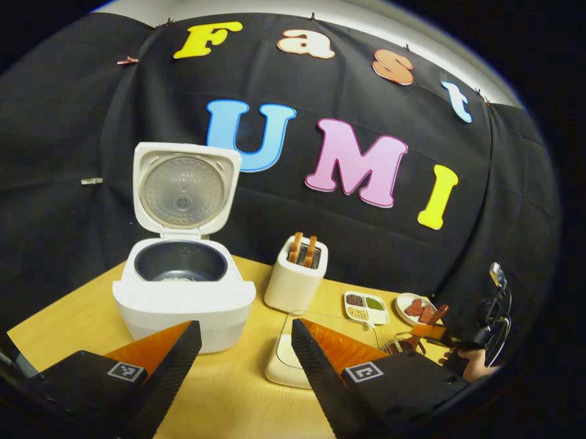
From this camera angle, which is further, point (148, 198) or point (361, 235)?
point (361, 235)

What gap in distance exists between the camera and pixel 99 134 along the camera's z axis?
0.524 metres

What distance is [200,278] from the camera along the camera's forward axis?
0.472 meters

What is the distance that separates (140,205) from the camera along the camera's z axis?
0.381 metres

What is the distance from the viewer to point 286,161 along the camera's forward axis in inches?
27.59

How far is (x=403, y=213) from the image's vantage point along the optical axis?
0.713m

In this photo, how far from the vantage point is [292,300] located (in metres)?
0.490

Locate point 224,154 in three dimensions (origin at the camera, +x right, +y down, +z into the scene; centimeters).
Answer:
(-14.1, -16.1, 41.0)

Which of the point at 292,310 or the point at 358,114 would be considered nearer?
the point at 292,310

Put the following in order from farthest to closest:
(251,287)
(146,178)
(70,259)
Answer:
1. (70,259)
2. (146,178)
3. (251,287)

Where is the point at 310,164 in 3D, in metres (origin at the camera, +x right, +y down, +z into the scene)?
(0.066, -0.213, 0.703)

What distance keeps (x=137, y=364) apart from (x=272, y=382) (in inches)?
13.90

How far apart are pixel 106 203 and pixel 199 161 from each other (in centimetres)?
63.5

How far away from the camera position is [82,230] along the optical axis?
544 mm

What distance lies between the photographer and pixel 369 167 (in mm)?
690

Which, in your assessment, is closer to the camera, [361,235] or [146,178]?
[146,178]

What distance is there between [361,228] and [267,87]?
26.55 inches

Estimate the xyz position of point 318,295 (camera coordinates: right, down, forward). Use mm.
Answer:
(90, 271, 627)

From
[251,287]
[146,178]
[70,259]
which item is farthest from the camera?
[70,259]

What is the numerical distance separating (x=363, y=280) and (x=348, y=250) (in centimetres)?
17.4

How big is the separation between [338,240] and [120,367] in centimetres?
76.4

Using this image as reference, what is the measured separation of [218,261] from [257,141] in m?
0.483

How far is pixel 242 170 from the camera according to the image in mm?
699
